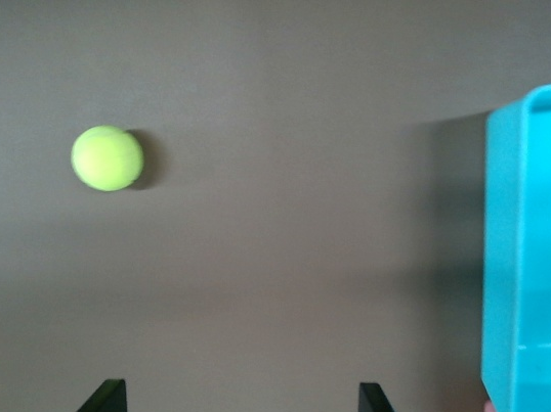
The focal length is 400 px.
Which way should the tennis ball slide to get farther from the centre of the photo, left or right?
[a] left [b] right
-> a
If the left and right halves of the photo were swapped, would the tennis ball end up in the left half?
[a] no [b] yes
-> a
